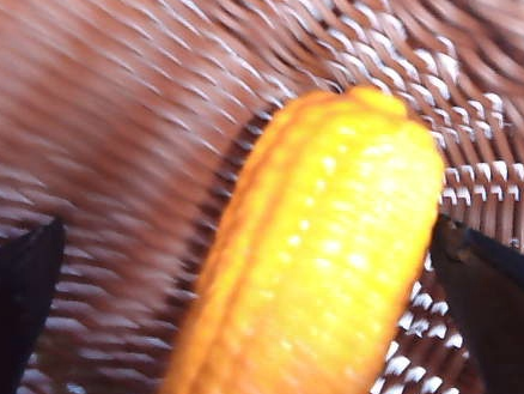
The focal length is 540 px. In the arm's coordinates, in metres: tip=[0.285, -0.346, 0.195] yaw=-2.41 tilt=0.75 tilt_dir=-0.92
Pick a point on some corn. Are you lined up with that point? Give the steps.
Corn: at (318, 250)
Spot straight below the gripper: (249, 235)
Error right in the picture ≈ 0.008 m
Error up in the picture ≈ -0.011 m
Picture right, in the arm's axes = (cos(yaw), sin(yaw)) = (cos(-2.41), sin(-2.41)) = (-0.744, -0.668)
Picture up, in the arm's axes = (-sin(yaw), cos(yaw)) = (0.668, -0.744)
Move = error right * picture right + error up * picture up = 0.008 * (-0.744, -0.668) + (-0.011) * (0.668, -0.744) = (-0.013, 0.003) m
Target = tip + move = (0.285, -0.346) + (-0.013, 0.003) = (0.272, -0.343) m
Distance to move = sqrt((-0.013)^2 + 0.003^2) = 0.013 m
Lined up (within 0.02 m)? 0.013 < 0.02, so yes
